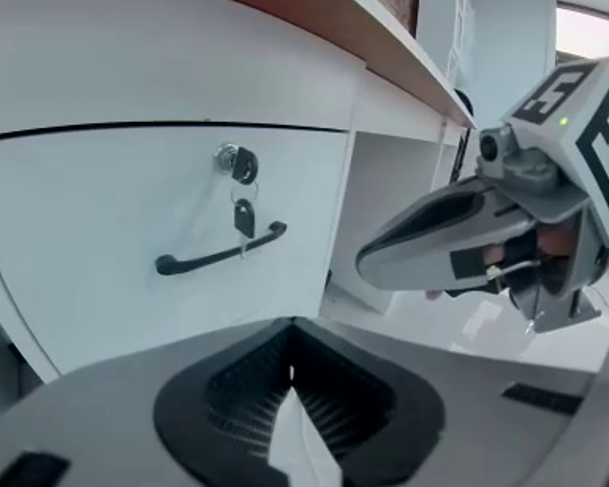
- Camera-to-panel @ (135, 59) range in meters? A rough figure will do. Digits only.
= 0.08
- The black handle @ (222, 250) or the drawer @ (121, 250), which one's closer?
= drawer
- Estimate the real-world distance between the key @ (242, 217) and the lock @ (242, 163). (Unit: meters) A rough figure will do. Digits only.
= 0.04
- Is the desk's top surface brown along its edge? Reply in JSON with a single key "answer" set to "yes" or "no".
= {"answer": "yes"}
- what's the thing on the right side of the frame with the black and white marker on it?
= It's another grey gripper, with a black and white marker mounted on top.
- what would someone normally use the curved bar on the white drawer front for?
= It's for pulling the drawer open or pushing it closed.
